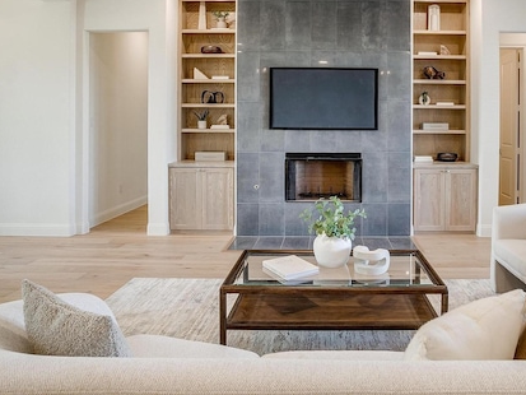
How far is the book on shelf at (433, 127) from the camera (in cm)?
535.5
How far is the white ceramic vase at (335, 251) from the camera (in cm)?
263.9
